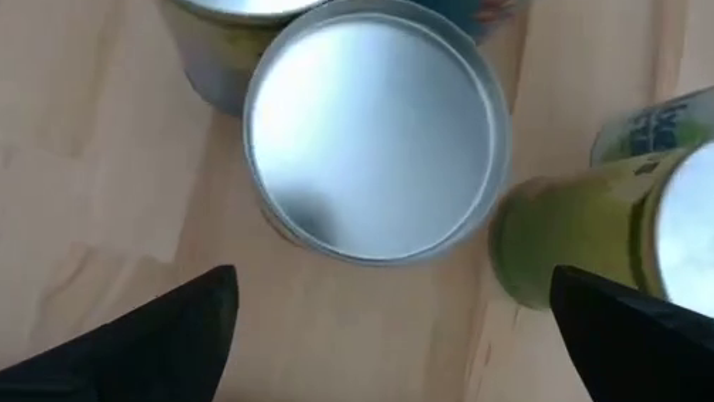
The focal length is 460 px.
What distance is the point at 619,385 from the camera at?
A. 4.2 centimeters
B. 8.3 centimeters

B. 8.3 centimeters

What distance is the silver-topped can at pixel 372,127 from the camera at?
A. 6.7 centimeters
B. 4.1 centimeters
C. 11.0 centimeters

C. 11.0 centimeters

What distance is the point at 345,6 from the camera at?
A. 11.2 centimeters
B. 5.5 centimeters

A. 11.2 centimeters

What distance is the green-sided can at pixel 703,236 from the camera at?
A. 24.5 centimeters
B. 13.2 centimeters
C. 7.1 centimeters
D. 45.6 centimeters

B. 13.2 centimeters

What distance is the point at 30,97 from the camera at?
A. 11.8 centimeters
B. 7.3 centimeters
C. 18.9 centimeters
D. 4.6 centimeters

C. 18.9 centimeters

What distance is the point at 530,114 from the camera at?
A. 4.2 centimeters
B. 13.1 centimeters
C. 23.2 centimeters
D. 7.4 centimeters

C. 23.2 centimeters

